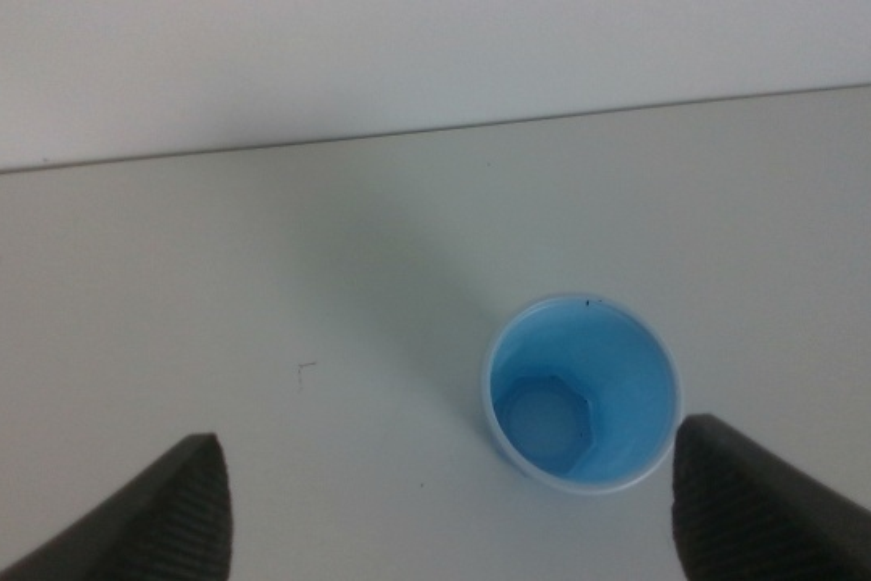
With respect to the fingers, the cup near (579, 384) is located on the right.
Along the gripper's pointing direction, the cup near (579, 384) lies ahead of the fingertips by 19.1 centimetres.
